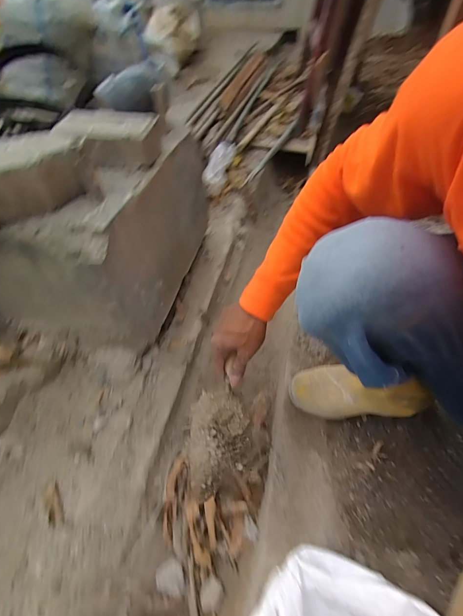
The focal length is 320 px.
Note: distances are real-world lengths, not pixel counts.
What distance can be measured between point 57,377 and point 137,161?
1.461 ft

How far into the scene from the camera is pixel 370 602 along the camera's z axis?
34.3cm

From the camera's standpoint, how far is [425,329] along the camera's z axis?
0.247 meters

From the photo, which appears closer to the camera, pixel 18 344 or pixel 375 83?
pixel 18 344

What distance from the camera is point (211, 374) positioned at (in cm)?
79.8

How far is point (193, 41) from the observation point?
7.195 feet

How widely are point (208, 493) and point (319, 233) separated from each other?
0.408 metres

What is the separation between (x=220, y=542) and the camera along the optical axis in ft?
1.975

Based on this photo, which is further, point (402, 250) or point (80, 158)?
point (80, 158)

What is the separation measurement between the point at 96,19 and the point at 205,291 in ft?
4.990

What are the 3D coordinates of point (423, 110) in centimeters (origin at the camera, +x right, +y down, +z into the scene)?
(13.0, -13.4, 20.8)

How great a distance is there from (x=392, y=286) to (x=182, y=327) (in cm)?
60.9

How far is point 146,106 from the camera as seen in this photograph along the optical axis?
68.4 cm

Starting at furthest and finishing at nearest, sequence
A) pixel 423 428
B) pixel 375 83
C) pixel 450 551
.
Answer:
pixel 375 83, pixel 423 428, pixel 450 551

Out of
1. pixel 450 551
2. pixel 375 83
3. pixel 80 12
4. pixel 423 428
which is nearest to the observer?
pixel 450 551

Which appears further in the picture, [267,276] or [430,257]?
[267,276]

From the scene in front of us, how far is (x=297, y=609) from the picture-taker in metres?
0.380

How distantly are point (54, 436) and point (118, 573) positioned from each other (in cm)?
24.6

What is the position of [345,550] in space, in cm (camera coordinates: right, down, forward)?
(16.6, 35.3, 46.1)

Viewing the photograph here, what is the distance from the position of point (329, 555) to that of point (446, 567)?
17.8cm

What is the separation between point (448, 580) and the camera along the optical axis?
1.394ft

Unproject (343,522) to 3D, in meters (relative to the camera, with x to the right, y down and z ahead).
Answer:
(0.171, 0.328, 0.482)

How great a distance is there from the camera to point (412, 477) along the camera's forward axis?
0.517 metres
